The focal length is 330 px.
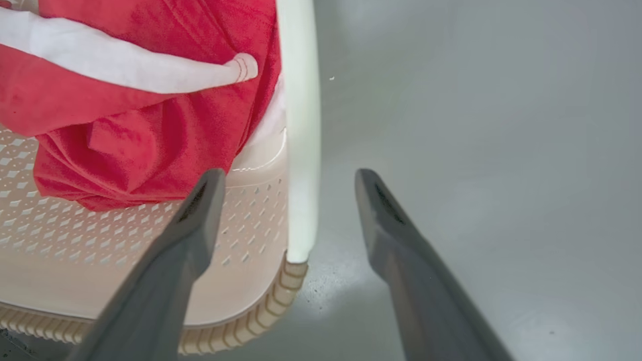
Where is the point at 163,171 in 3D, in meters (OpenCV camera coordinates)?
(-0.121, -0.007, 0.242)

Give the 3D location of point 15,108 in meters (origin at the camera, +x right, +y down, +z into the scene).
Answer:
(-0.230, -0.054, 0.218)

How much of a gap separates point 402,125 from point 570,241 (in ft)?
0.58

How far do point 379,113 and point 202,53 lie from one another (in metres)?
0.15

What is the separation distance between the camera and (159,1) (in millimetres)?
204

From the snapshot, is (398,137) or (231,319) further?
(398,137)

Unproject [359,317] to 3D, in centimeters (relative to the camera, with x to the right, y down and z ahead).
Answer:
(3.9, 14.0, 35.5)

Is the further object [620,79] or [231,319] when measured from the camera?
[620,79]

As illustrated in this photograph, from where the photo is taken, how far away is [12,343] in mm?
362

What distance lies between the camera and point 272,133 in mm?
274

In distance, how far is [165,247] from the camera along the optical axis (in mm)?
79

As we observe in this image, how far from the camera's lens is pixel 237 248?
0.21m

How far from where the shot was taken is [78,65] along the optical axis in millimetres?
194

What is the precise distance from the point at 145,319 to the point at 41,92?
233 millimetres

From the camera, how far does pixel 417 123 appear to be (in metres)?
0.28

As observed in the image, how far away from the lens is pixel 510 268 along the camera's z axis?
319 mm

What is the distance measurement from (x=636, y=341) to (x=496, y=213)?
196mm

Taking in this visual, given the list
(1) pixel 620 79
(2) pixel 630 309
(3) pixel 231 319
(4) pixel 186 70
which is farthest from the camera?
(2) pixel 630 309

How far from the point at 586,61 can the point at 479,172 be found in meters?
0.11

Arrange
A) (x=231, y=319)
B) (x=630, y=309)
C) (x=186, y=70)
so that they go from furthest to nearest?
(x=630, y=309) → (x=186, y=70) → (x=231, y=319)

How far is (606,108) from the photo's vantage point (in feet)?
0.87

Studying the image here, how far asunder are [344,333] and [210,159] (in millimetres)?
237

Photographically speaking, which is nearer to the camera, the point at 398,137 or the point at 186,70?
the point at 186,70
